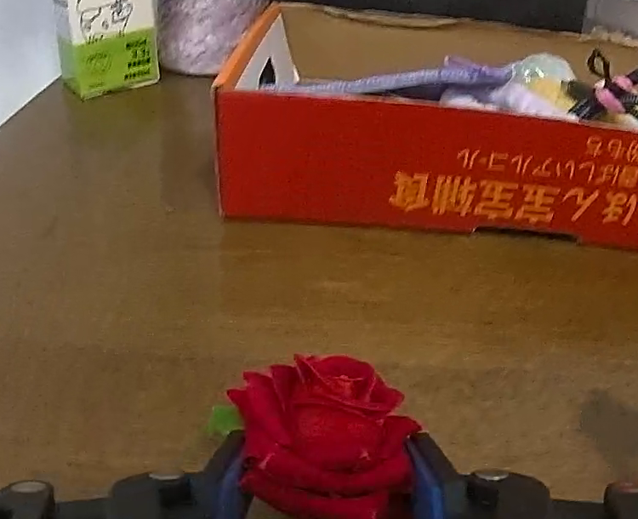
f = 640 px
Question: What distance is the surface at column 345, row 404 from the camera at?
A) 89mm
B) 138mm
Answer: B) 138mm

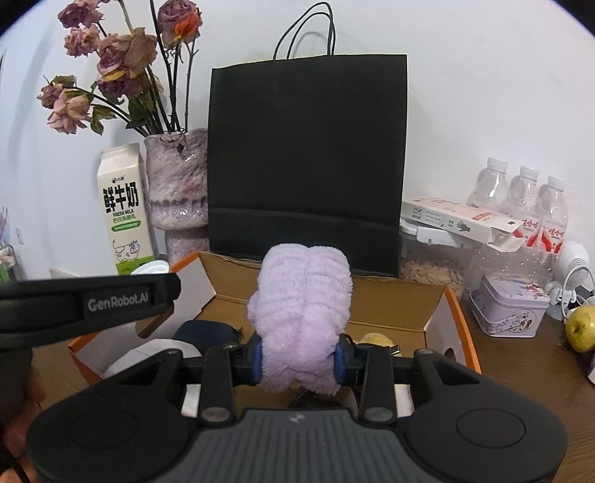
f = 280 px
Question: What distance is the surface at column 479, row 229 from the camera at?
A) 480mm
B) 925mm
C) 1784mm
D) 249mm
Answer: D) 249mm

